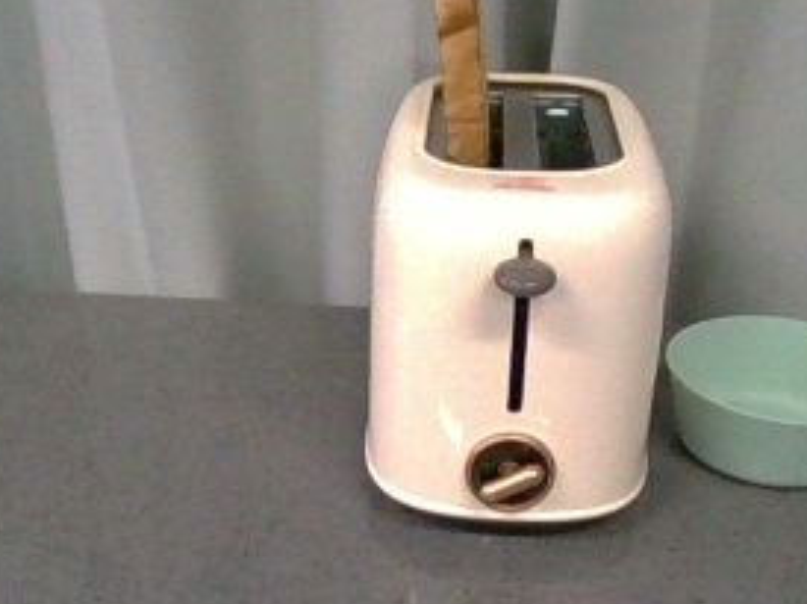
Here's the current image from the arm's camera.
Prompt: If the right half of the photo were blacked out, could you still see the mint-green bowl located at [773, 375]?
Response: no

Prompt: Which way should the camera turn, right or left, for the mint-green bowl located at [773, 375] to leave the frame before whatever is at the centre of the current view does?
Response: left

